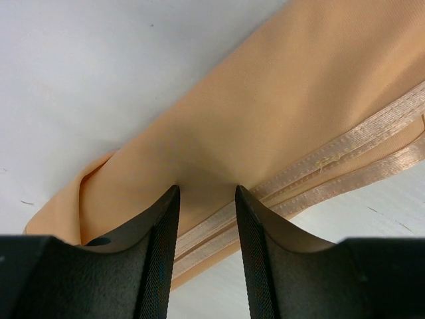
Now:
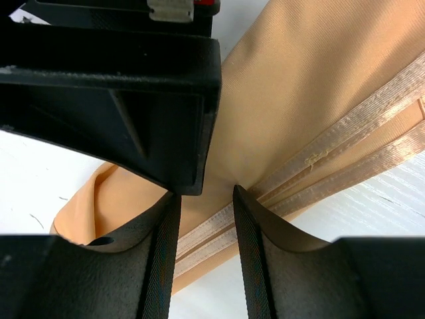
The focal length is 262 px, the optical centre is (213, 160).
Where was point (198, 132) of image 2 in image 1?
moved
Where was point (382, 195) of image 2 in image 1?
[371, 204]
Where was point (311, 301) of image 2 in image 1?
on the gripper
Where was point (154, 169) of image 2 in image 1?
moved
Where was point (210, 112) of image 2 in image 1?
moved
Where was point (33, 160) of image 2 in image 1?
out of view
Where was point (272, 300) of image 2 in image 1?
on the gripper
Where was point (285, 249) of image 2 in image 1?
on the gripper
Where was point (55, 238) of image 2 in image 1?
on the gripper
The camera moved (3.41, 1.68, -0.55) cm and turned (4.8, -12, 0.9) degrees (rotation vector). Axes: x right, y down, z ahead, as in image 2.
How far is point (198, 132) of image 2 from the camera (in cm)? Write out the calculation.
Same point in image 1: it moved, so can't triangulate
Depth ≈ 8.2 cm
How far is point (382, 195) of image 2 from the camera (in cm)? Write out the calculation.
Same point in image 1: (371, 204)
Lens distortion: small
With the camera's turn undone = (371, 204) rotated by (-4.8, 12, -0.9) degrees = (464, 233)
Shift in x = 464 - 382 = 82 px
Pixels from centre = 464 - 213 = 251 px
Depth = (focal length · move right - pixels from centre · move ahead) / shift = (262 · 3.41 - 251 · (-0.55)) / 82 = (893.42 - (-138.05)) / 82 = 1031.47 / 82 = 12.6 cm
